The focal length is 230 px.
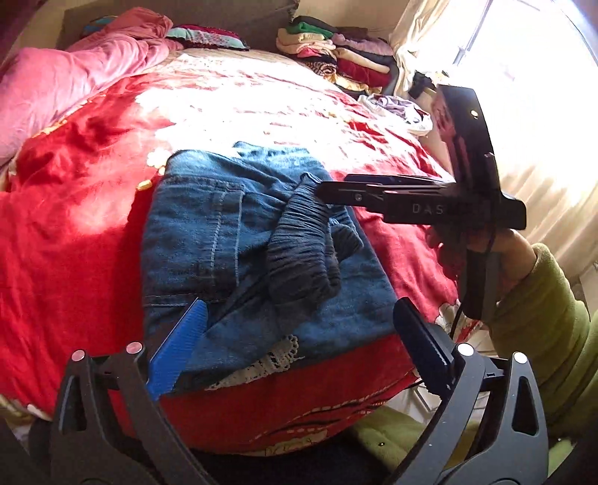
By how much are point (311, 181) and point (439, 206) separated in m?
0.104

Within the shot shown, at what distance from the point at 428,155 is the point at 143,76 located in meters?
0.811

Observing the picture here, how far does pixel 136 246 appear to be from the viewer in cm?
14.7

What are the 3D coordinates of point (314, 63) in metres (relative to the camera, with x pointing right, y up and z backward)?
(0.116, 1.268, -1.312)

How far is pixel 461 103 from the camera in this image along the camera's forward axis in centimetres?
10.6

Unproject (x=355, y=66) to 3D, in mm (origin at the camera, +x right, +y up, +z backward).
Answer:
(442, 1340, -1390)

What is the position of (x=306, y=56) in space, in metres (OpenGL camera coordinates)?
(0.060, 1.332, -1.300)

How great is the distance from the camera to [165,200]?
5.65 inches

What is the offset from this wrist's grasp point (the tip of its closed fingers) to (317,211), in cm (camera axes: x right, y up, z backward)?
(1.4, 5.3, -3.0)

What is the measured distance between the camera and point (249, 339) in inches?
4.35

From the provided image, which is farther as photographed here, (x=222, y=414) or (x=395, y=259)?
(x=395, y=259)

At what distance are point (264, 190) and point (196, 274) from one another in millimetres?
89

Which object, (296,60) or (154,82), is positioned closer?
(154,82)

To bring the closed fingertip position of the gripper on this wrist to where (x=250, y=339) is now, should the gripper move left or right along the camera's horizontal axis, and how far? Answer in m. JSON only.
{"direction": "left", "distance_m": 0.025}

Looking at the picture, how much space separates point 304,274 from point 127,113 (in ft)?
1.094

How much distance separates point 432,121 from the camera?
54.82 inches

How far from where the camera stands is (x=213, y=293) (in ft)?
0.367

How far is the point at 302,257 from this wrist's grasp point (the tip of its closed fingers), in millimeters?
24

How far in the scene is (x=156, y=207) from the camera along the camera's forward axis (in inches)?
5.51

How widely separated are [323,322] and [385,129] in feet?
1.530

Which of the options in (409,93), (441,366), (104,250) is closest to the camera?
(441,366)

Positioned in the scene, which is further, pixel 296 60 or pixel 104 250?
pixel 296 60

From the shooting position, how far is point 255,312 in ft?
0.387

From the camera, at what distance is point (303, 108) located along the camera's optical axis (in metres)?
0.433

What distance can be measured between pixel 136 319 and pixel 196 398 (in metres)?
0.064

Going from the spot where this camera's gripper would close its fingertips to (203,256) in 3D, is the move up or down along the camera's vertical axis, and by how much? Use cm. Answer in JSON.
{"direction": "up", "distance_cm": 2.5}

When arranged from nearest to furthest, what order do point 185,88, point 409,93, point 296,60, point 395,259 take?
1. point 395,259
2. point 185,88
3. point 296,60
4. point 409,93
